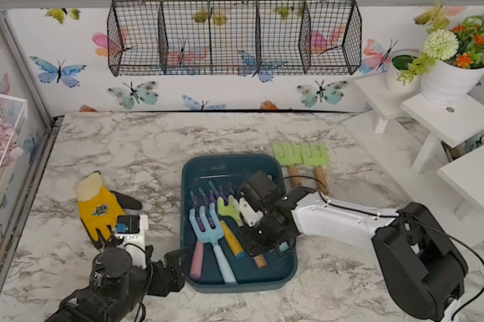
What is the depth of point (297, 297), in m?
0.90
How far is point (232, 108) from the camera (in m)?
1.28
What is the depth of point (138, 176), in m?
1.11
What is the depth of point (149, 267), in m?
0.70
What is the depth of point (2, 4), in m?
0.95
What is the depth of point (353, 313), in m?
0.88
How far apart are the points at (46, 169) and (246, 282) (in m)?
0.62
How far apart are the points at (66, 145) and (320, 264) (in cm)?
76.3
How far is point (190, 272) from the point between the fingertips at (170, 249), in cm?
13.5
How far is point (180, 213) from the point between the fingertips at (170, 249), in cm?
16.1
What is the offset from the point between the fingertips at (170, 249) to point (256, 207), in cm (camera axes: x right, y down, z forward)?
16.6, -8.2, 0.2
